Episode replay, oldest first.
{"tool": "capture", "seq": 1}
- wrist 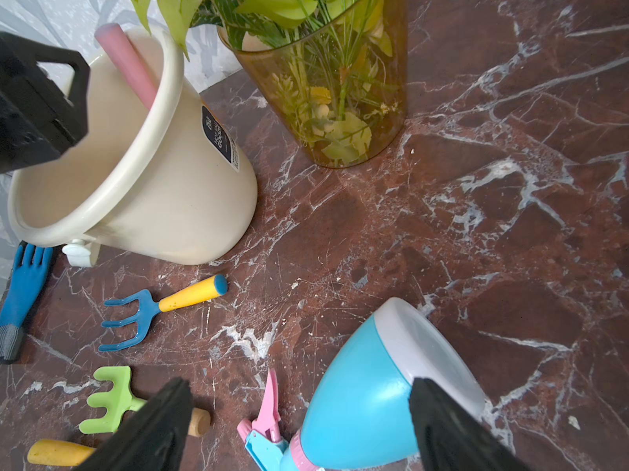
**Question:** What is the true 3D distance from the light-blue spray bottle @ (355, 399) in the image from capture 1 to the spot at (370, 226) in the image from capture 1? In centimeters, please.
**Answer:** 16.8 cm

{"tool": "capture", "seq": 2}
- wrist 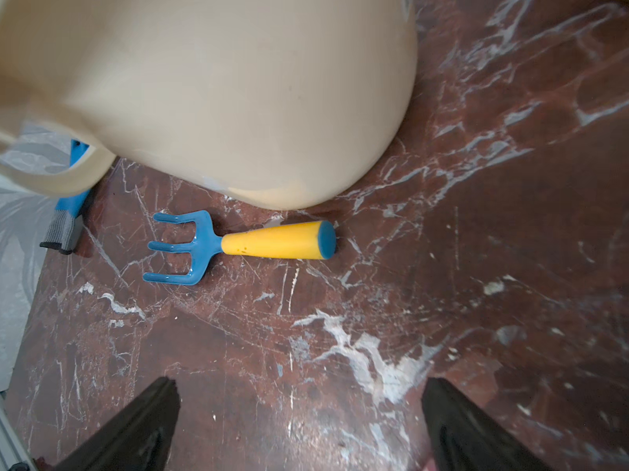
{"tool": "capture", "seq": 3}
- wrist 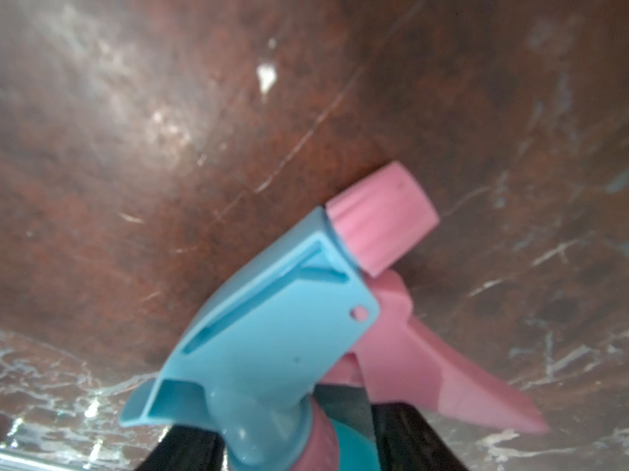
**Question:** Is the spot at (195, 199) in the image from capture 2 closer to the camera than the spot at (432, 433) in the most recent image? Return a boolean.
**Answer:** false

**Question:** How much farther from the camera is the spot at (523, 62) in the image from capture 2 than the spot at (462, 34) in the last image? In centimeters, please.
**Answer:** 12.1 cm

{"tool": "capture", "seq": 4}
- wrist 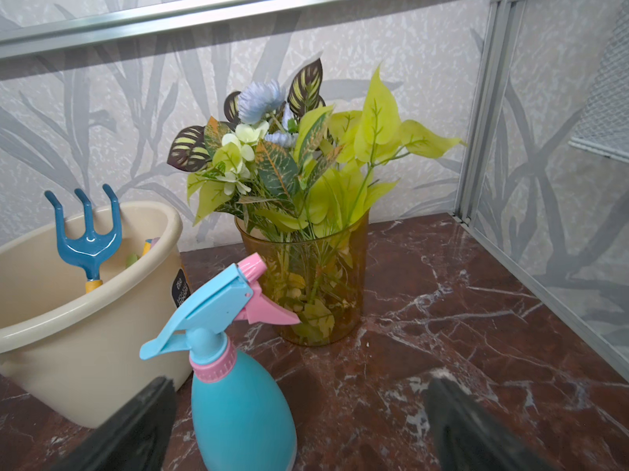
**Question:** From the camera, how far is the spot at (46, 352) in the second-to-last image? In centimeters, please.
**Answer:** 7.5 cm

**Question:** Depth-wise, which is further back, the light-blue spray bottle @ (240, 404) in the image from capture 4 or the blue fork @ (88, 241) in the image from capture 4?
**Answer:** the blue fork

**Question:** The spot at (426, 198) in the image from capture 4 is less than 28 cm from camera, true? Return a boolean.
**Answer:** false

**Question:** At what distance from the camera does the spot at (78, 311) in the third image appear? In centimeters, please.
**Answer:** 6.7 cm

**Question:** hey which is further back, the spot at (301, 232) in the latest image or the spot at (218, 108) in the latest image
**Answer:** the spot at (218, 108) in the latest image

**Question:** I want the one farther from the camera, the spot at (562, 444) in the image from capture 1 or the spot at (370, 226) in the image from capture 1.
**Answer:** the spot at (370, 226) in the image from capture 1

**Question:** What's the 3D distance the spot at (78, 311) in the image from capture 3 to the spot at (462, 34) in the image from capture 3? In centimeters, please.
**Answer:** 10.2 cm

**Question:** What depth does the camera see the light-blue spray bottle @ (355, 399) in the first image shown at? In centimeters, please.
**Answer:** 18.1 cm

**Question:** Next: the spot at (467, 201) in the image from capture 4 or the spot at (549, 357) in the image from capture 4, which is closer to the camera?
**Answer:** the spot at (549, 357) in the image from capture 4

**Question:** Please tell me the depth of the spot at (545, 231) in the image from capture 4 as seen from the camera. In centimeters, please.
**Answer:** 45.2 cm

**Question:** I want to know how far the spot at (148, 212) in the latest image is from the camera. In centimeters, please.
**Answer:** 33.3 cm

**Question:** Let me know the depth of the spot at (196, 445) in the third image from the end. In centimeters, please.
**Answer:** 21.9 cm

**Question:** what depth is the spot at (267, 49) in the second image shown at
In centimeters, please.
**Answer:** 9.3 cm

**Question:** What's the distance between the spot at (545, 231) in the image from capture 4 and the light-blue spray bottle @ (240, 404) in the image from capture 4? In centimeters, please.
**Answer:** 51.5 cm

